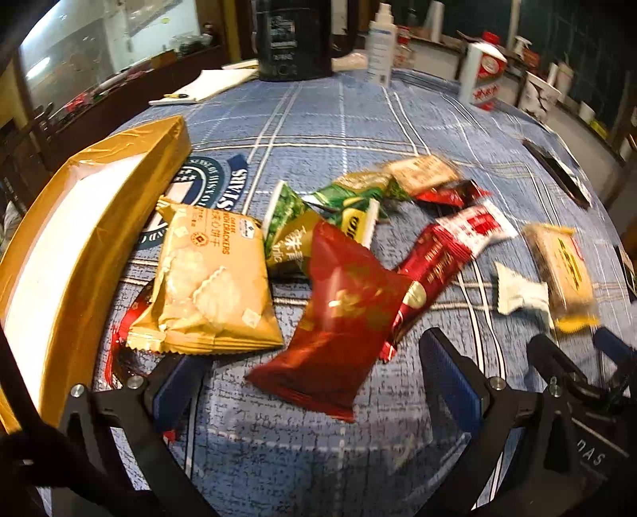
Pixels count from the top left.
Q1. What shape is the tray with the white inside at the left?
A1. It is rectangular.

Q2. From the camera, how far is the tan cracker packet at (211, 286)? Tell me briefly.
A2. Looks like 3.7 inches.

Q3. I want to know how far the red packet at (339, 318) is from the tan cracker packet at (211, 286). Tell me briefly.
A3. approx 2.1 inches

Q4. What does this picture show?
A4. Assorted wrapped snacks lie on a table covered with a blue patterned cloth, with a white-and-gold tray on the left and black gripper parts in the foreground.

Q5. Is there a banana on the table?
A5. No, there is no banana on the table.

